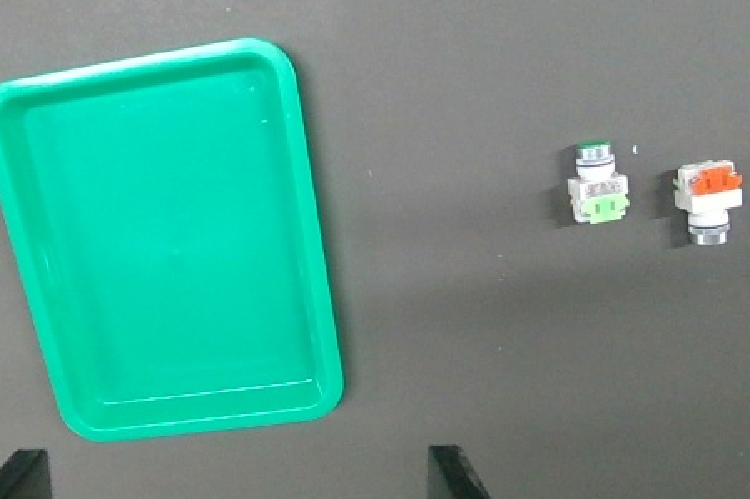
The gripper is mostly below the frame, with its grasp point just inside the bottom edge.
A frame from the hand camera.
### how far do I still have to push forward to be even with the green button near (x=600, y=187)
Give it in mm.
347 mm

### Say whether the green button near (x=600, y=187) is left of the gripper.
no

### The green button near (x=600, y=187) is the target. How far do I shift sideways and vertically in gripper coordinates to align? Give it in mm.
258 mm right, 77 mm up

